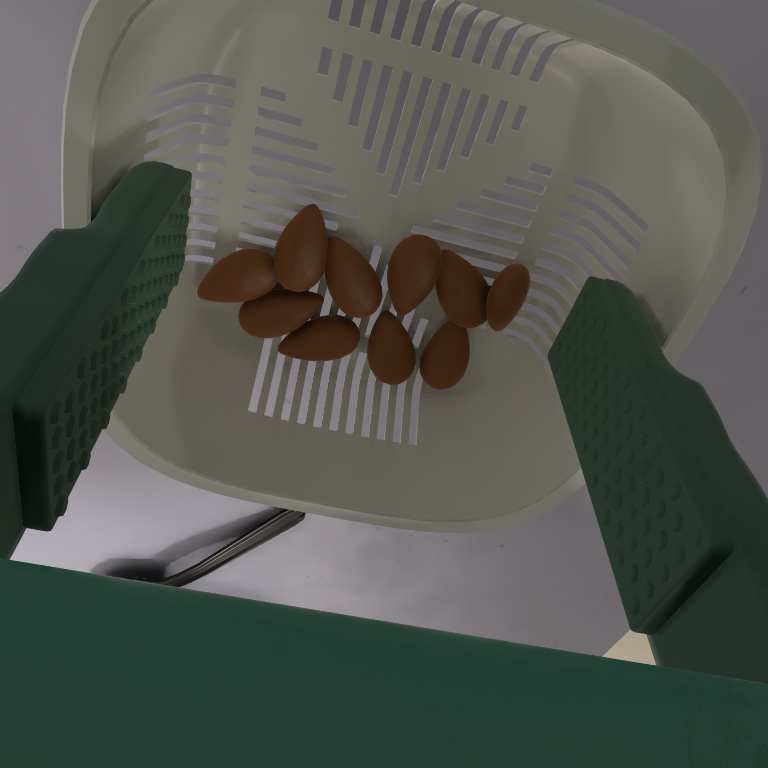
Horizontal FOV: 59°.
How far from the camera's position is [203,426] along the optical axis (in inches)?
6.39

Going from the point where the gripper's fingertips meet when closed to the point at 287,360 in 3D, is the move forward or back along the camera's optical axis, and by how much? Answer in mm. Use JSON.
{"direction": "forward", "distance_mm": 40}

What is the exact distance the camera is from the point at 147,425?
0.494ft

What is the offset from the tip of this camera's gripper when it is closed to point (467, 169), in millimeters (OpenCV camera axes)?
(18, -23, 8)

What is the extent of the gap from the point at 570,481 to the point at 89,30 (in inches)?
4.97

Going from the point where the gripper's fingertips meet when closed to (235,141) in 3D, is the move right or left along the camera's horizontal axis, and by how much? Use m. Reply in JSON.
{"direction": "left", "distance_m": 0.033}

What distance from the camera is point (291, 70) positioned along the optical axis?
0.140 m

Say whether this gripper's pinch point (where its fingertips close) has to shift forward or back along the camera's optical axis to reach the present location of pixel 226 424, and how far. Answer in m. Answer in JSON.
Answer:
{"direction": "forward", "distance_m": 0.022}

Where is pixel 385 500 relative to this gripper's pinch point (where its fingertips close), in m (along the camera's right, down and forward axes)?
(0.000, 0.055, 0.021)

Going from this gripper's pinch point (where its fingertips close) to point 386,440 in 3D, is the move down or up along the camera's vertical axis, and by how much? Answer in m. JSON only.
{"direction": "down", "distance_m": 0.041}

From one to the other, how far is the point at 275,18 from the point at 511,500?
0.385 feet

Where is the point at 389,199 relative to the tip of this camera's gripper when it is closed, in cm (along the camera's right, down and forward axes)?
(0.1, -1.7, 1.3)

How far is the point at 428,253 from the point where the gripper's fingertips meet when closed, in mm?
17

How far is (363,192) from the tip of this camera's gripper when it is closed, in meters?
0.023

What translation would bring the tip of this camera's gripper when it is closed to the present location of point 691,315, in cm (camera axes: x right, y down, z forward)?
(5.7, 1.3, -1.8)

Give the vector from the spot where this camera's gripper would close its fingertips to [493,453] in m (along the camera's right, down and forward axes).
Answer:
(0.028, 0.044, 0.031)

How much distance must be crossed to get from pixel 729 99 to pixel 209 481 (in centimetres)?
12.5

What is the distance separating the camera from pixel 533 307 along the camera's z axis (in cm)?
27.1

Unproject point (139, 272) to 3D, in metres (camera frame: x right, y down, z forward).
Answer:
(-0.037, -0.017, 0.102)

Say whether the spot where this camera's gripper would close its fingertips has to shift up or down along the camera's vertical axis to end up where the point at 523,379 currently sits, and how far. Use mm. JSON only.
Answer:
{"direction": "down", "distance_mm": 25}
